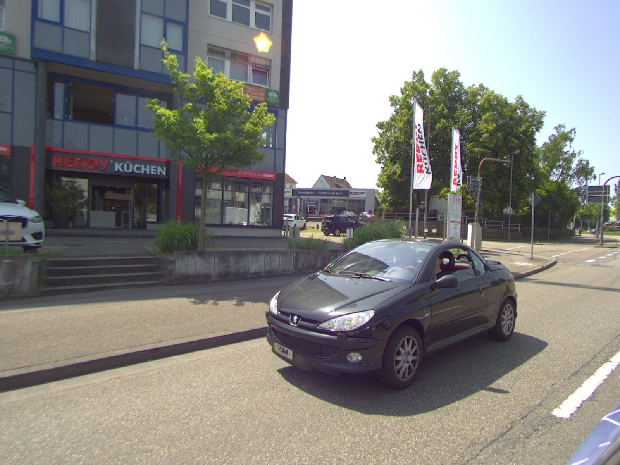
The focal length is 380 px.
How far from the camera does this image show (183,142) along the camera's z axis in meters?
9.10

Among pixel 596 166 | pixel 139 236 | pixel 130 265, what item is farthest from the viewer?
pixel 596 166

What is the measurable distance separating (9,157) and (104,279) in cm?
1282

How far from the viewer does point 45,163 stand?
17.1 m

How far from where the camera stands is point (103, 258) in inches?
346

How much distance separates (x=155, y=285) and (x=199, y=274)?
1075 millimetres

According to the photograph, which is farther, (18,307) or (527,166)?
(527,166)

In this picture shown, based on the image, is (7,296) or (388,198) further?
(388,198)

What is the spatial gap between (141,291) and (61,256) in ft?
9.28

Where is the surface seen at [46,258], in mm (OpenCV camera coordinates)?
(-5673, 544, 8211)

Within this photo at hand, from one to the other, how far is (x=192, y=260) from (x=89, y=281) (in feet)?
7.07

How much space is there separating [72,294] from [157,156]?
13406 mm

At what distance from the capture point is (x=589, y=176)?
50.4 meters

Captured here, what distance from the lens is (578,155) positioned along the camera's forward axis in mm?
53203

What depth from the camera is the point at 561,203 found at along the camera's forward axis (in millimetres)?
47941

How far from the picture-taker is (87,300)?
269 inches

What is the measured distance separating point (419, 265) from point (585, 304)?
5.33 metres

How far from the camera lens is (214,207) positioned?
25072 millimetres

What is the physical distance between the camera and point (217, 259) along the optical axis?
956 centimetres

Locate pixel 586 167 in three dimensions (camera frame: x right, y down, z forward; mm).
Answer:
(35893, -8198, 50378)

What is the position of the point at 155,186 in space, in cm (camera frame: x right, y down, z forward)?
(-846, -240, 2086)

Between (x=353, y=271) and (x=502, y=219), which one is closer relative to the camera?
(x=353, y=271)

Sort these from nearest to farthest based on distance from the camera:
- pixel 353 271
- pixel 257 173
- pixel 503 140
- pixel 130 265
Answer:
pixel 353 271, pixel 130 265, pixel 257 173, pixel 503 140
